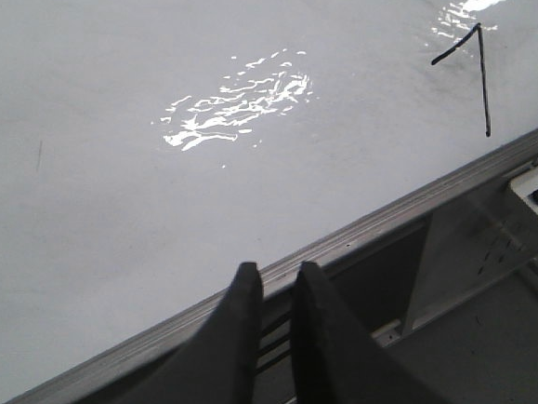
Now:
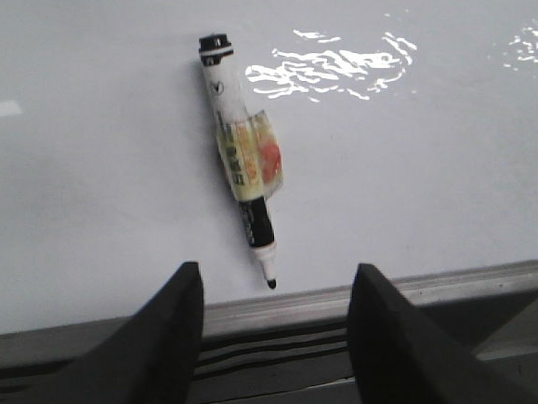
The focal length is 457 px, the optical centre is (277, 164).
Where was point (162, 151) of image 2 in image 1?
[0, 228]
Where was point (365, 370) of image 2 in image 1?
on the gripper
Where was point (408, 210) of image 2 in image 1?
[246, 208]
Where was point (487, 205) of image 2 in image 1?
[310, 182]
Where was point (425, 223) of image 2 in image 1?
[265, 214]
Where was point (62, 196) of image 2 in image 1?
out of view
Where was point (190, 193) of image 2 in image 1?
[42, 257]
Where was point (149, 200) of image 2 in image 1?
[3, 276]
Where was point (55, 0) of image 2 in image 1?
out of view
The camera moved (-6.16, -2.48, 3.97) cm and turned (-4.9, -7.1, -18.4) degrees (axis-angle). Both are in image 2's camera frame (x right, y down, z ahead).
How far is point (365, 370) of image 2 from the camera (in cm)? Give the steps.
Same point in image 1: it moves with the camera, so can't triangulate
Depth ≈ 10.2 cm
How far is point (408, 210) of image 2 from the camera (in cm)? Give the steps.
Same point in image 1: (246, 208)
Lens distortion: small
Corrected for the turn = (246, 208) rotated by (4.9, 7.1, 18.4) degrees = (296, 166)
Parallax in x = 296 − 408 = -112 px
Pixels from centre = 296 − 277 = 19 px
Depth = (focal length × move right − pixels from centre × move ahead) / parallax = (457 × (-6.16) − 19 × 3.97) / (-112) = (-2815.12 − 75.43) / (-112) = -2890.55 / (-112) = 25.8 cm
